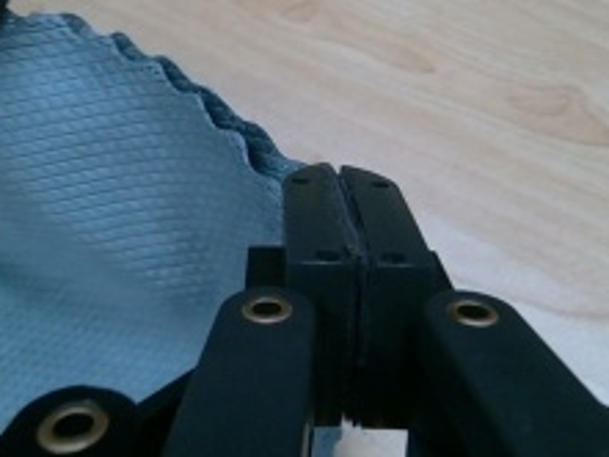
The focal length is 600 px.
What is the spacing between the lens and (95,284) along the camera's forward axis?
16.0cm

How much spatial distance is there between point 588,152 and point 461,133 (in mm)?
42

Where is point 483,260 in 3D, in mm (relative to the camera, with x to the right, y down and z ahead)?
(54, 9, 183)

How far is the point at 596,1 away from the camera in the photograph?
23.8 cm

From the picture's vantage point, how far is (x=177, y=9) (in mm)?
237

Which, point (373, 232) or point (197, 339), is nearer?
point (373, 232)

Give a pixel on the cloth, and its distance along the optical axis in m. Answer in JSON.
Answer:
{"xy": [75, 199], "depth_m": 0.130}

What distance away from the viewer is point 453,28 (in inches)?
9.08

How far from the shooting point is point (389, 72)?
0.220 metres

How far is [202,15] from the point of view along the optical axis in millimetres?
236

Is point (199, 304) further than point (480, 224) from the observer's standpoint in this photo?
No

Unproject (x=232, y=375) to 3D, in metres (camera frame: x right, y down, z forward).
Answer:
(-0.007, 0.015, 0.061)

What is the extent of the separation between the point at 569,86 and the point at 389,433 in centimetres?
14.0

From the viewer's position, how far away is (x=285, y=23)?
0.233m

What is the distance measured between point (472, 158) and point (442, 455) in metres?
0.144

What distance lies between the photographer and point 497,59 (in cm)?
22.3

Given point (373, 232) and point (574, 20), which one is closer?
point (373, 232)

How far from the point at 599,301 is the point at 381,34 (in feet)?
0.405
